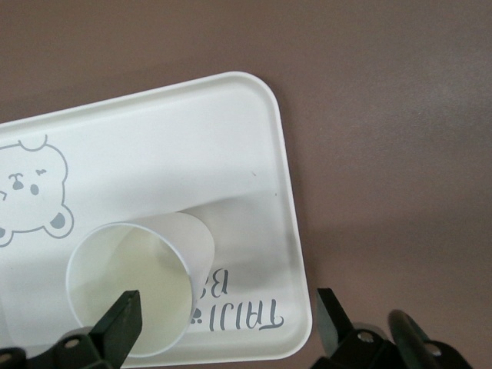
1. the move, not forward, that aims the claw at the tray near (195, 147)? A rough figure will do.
It needs 29 millimeters to the left and 81 millimeters up.
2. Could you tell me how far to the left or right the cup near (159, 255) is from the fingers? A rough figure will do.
It's 61 millimeters to the left.
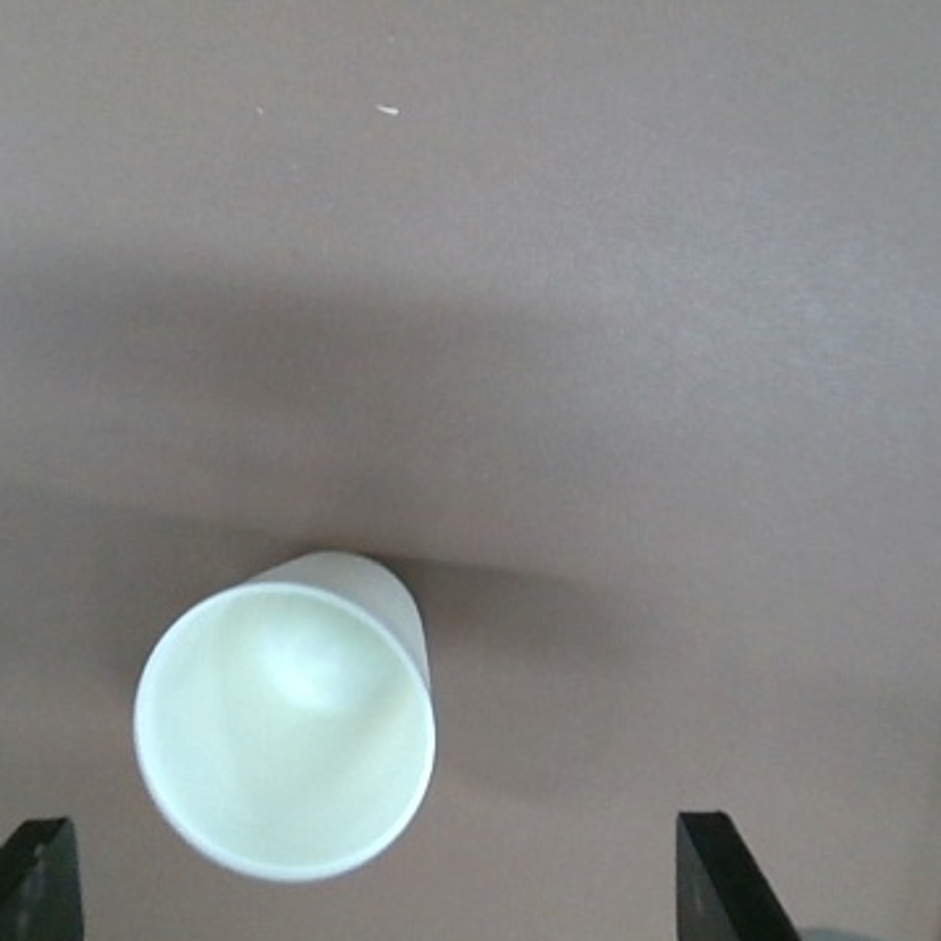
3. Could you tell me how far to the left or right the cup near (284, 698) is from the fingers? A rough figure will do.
It's 39 millimeters to the left.
